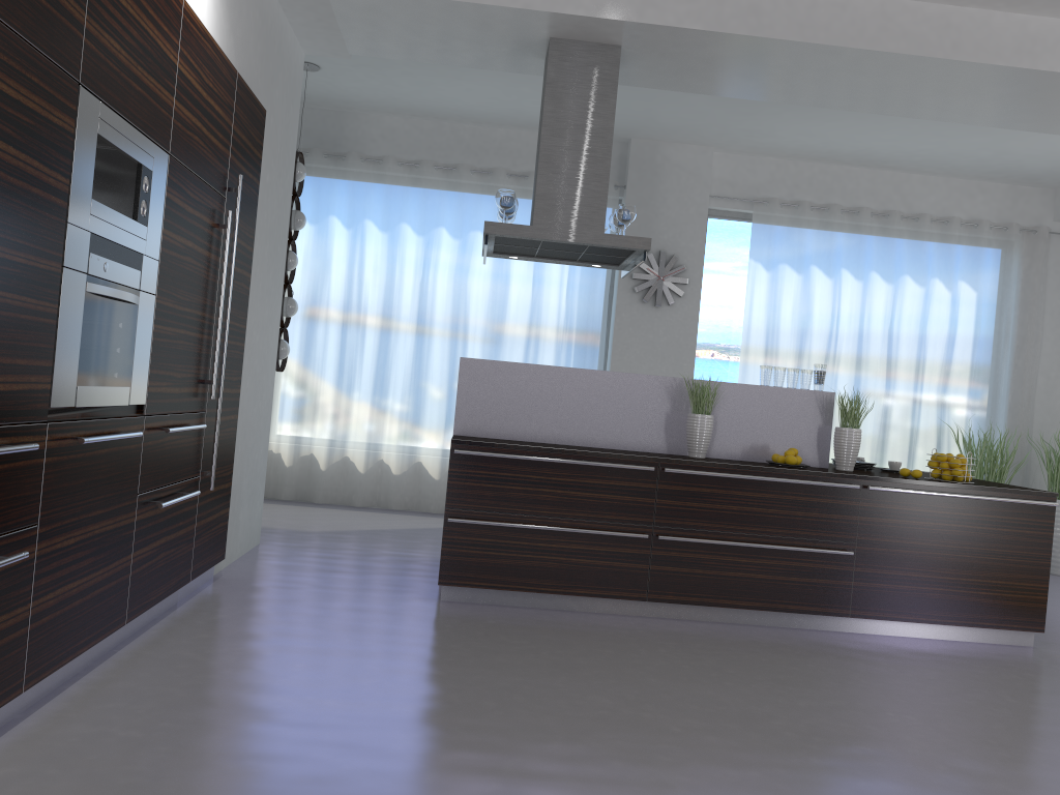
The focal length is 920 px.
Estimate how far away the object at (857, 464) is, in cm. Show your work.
Opposite edges: (830, 463), (874, 466)
Actual span ≈ 27.2 cm
Apparent span = √((874 − 830)² + (466 − 463)²) = 44 px
Distance = focal length × actual span / apparent span = 920 × 27.2 / 44 = 568.7 cm
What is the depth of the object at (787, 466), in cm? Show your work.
Opposite edges: (764, 464), (812, 467)
Actual span ≈ 26.6 cm
Apparent span = √((812 − 764)² + (467 − 464)²) = 48 px
Distance = focal length × actual span / apparent span = 920 × 26.6 / 48 = 509.8 cm
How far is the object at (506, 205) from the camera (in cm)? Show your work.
Opposite edges: (505, 188), (510, 222)
Actual span ≈ 20.5 cm
Apparent span = √((510 − 505)² + (222 − 188)²) = 34 px
Distance = focal length × actual span / apparent span = 920 × 20.5 / 34 = 554.7 cm
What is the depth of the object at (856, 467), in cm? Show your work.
Opposite edges: (829, 465), (873, 467)
Actual span ≈ 26.8 cm
Apparent span = √((873 − 829)² + (467 − 465)²) = 44 px
Distance = focal length × actual span / apparent span = 920 × 26.8 / 44 = 560.4 cm
